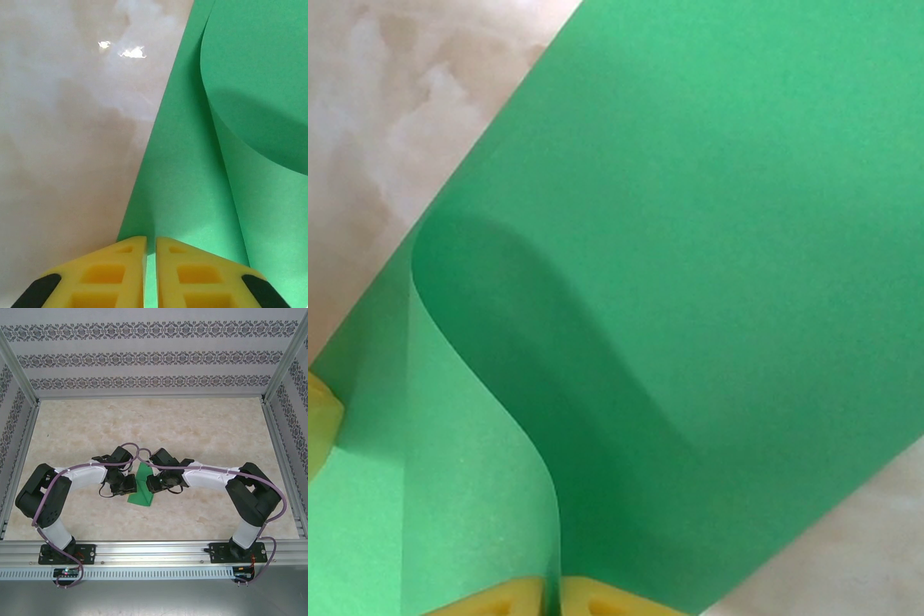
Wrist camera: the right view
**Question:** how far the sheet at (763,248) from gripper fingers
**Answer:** roughly 0.067 m

